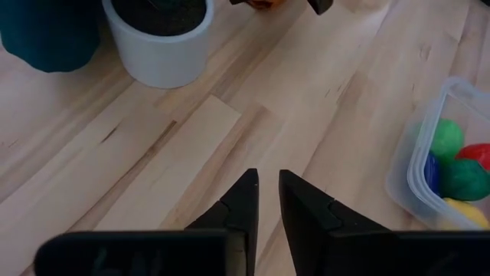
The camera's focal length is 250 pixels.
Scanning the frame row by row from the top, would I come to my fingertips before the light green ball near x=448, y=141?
no
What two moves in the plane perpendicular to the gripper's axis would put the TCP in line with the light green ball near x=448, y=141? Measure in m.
right 0.220 / down 0.041
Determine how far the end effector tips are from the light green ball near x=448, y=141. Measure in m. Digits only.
0.279
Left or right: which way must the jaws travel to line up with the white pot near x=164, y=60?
left
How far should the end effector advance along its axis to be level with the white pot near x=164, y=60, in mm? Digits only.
139
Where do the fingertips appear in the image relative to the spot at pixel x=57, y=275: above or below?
above
